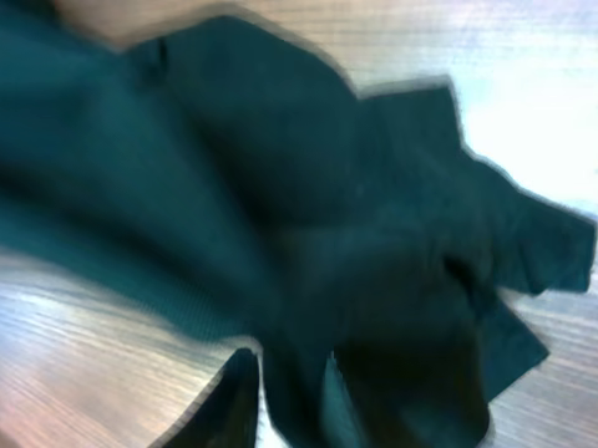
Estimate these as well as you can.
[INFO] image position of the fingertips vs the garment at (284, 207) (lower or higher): lower
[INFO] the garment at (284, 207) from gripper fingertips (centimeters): 17
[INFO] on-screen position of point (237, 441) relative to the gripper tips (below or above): below
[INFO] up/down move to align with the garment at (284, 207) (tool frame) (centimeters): down by 3
